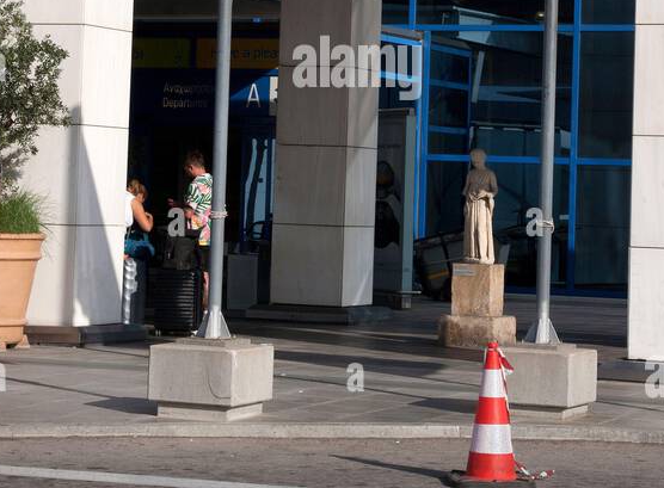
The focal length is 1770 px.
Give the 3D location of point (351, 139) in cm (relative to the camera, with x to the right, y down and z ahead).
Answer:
(26, -137, 2316)

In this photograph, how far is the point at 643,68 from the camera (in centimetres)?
1681

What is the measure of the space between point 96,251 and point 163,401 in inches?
226

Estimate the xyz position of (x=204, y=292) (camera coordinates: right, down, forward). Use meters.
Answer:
(-1.47, 0.56, 20.58)

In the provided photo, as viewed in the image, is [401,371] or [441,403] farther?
[401,371]

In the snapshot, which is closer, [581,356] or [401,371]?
[581,356]

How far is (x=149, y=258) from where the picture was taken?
76.3 feet

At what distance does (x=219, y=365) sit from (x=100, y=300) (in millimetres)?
6059

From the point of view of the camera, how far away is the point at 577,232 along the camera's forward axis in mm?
30062

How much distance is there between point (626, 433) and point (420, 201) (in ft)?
58.1

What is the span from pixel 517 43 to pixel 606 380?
14456 millimetres

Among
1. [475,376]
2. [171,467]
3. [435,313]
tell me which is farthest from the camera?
[435,313]

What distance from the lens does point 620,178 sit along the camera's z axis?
2972 centimetres

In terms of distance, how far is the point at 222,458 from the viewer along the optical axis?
1197cm

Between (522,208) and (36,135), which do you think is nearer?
(36,135)

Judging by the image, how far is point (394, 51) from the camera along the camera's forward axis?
89.6 feet

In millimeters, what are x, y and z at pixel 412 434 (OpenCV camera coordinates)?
(596, 1406, 13204)

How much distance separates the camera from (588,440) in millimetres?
13220

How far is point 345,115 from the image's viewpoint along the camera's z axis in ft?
75.9

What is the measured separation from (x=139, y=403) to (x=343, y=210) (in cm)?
935

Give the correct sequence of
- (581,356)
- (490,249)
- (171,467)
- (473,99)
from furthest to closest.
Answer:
(473,99) → (490,249) → (581,356) → (171,467)

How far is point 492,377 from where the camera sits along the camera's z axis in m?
11.1

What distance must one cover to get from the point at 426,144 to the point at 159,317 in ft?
38.3
